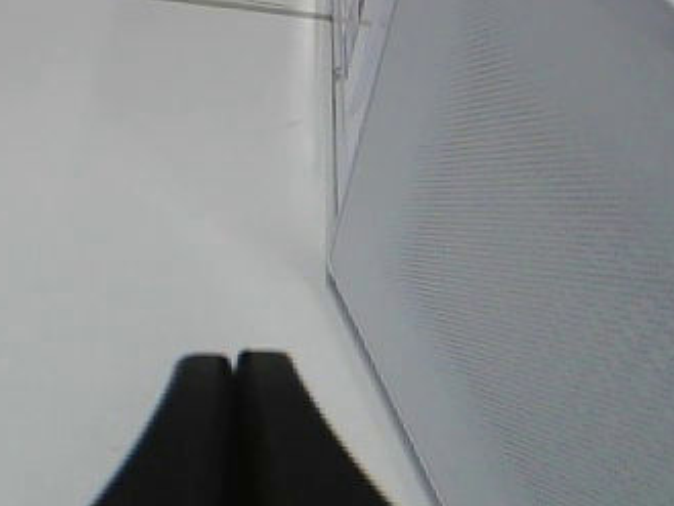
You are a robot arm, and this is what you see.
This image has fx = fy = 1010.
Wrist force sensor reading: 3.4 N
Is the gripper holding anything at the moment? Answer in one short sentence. No, the gripper doesn't appear to be holding anything.
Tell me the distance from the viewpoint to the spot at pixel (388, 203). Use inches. 16.5
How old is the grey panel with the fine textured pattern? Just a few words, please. Can't tell from the photo.
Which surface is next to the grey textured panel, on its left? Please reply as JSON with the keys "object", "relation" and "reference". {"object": "smooth white surface", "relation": "next to, on the left of", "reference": "grey textured panel"}
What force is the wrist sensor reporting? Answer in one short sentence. The wrist force sensor reads 3.4 N.
